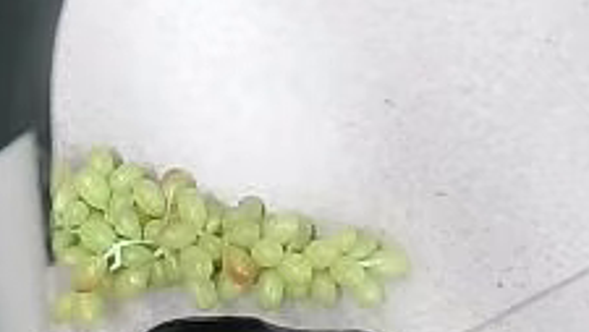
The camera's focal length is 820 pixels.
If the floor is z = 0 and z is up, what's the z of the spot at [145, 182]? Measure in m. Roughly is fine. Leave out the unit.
0.02

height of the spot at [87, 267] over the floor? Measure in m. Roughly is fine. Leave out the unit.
0.05

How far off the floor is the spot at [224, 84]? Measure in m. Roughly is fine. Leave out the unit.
0.00

